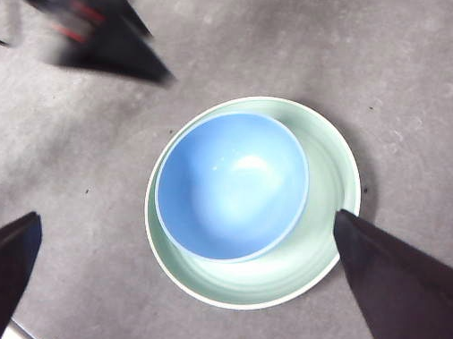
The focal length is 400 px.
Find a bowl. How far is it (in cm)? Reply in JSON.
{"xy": [229, 187], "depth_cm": 39.3}
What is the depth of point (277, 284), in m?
0.338
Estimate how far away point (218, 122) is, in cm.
37.8
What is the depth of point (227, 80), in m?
0.465
